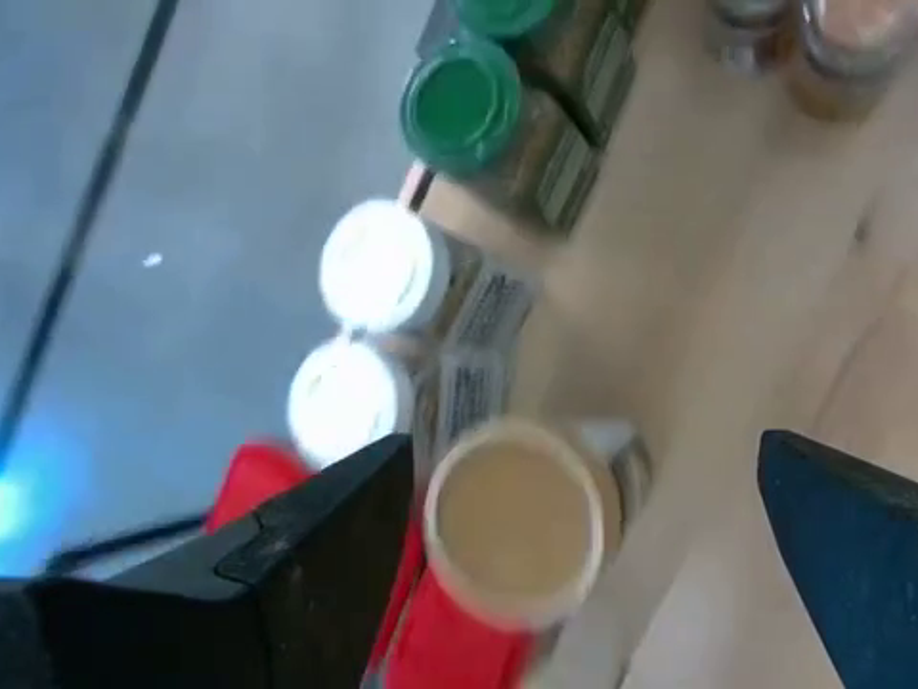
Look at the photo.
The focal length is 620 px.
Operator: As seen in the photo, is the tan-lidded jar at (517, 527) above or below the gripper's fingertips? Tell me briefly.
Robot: In the photo, the tan-lidded jar at (517, 527) is below the gripper's fingertips.
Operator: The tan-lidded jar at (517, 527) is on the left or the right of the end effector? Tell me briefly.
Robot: Left, judging by the image.
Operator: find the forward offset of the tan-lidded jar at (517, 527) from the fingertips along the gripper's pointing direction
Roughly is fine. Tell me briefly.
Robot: Something like 6 cm.
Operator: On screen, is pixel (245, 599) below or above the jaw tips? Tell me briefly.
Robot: In the frame, pixel (245, 599) is below the jaw tips.
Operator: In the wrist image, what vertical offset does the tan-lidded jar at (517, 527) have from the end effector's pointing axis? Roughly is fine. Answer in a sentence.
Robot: That's 6 cm down, gripper frame.
